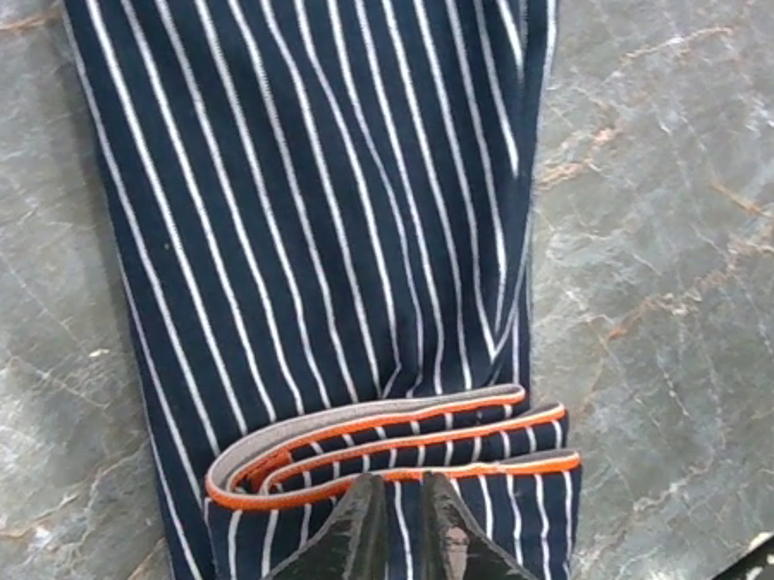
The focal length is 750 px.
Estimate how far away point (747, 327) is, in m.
0.226
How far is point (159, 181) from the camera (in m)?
0.144
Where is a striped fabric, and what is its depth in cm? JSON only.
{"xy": [315, 111], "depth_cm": 15.2}
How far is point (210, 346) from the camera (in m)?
0.153
